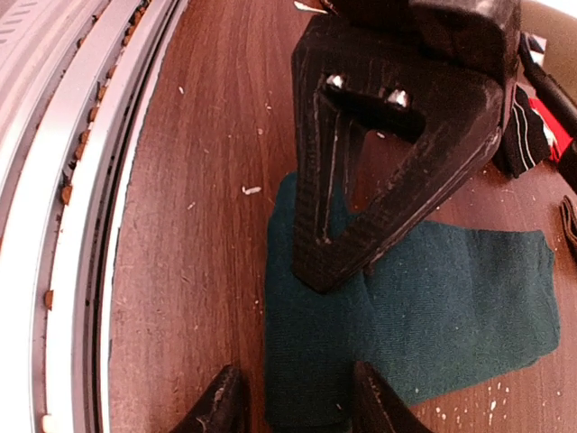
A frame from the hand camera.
(1) In the left-right direction, how far is the dark teal sock at <453, 311> from the fingers, in cm?
Solution: right 7.8 cm
(2) How far in the gripper's pointing direction does the dark teal sock at <453, 311> lie beyond the fingertips, in cm?
Solution: 4.0 cm
